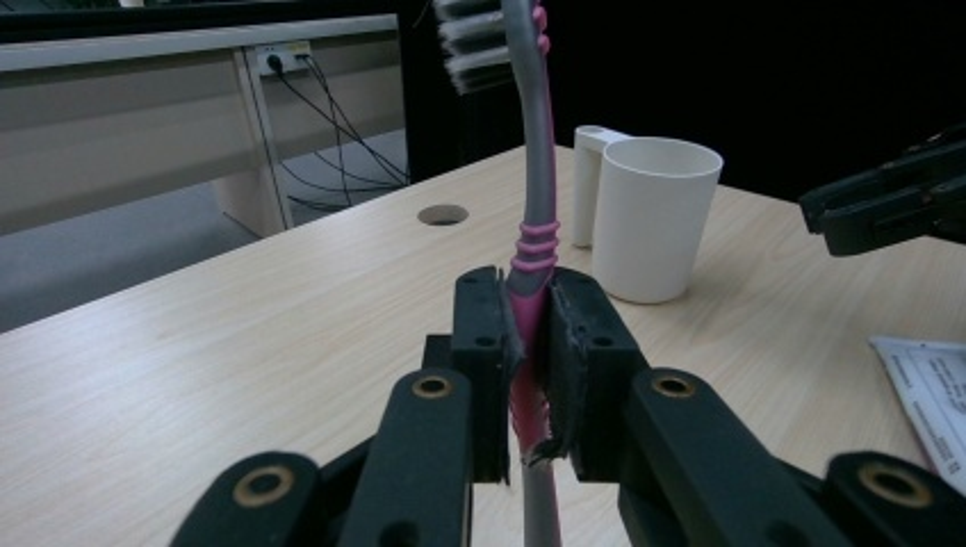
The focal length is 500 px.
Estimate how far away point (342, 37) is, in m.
1.548
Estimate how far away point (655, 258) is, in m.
0.322
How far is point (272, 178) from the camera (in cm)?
157.2
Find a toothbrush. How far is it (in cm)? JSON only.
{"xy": [490, 30], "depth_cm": 8.4}
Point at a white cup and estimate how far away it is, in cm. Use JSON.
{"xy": [645, 176], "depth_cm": 29.4}
